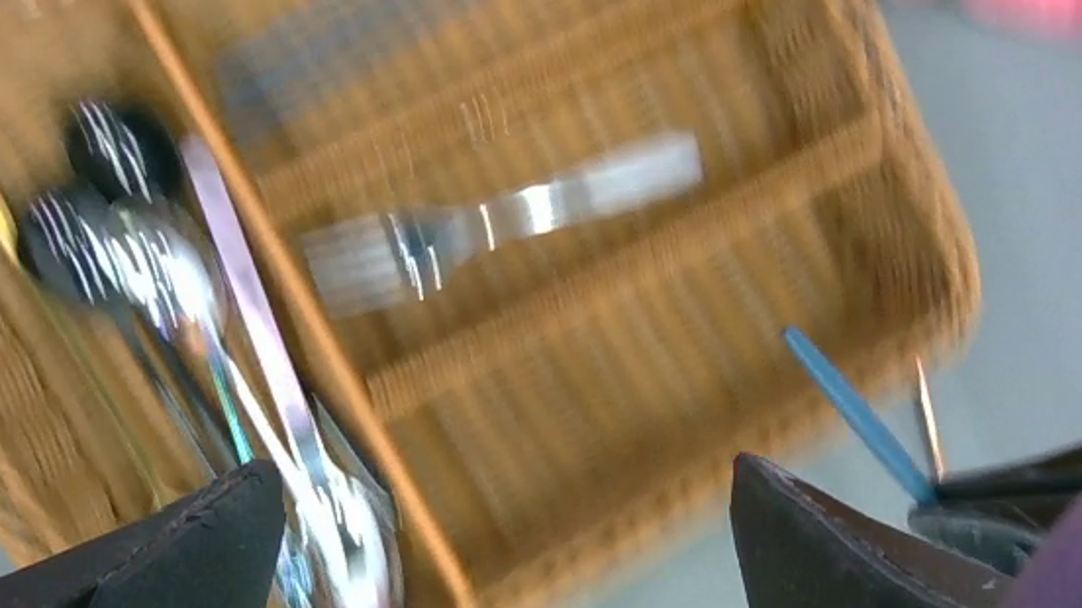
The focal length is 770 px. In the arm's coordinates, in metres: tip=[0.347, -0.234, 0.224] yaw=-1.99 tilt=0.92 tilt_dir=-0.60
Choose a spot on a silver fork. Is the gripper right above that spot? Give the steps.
Silver fork: at (377, 259)
Going straight down, the gripper lands at: (408, 431)
Error right in the picture: about -0.014 m
Error up in the picture: about 0.076 m
Picture right, in the arm's axes = (cos(yaw), sin(yaw)) = (cos(-1.99), sin(-1.99)) = (-0.407, -0.913)
Picture up, in the arm's axes = (-sin(yaw), cos(yaw)) = (0.913, -0.407)
Move = error right * picture right + error up * picture up = -0.014 * (-0.407, -0.913) + 0.076 * (0.913, -0.407) = (0.075, -0.018) m
Goal = tip + move = (0.347, -0.234) + (0.075, -0.018) = (0.422, -0.252) m
Distance to move = sqrt(0.075^2 + (-0.018)^2) = 0.077 m
Lined up (within 0.02 m)? 0.077 >= 0.02, so no
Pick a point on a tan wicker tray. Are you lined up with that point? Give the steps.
Tan wicker tray: at (551, 410)
Going straight down, the gripper lands at: (408, 431)
Error right in the picture: about 0.067 m
Error up in the picture: about 0.009 m
Picture right, in the arm's axes = (cos(yaw), sin(yaw)) = (cos(-1.99), sin(-1.99)) = (-0.407, -0.913)
Picture up, in the arm's axes = (-sin(yaw), cos(yaw)) = (0.913, -0.407)
Move = error right * picture right + error up * picture up = 0.067 * (-0.407, -0.913) + 0.009 * (0.913, -0.407) = (-0.019, -0.065) m
Goal = tip + move = (0.347, -0.234) + (-0.019, -0.065) = (0.328, -0.299) m
Distance to move = sqrt((-0.019)^2 + (-0.065)^2) = 0.068 m
Lined up (within 0.02 m)? 0.068 >= 0.02, so no
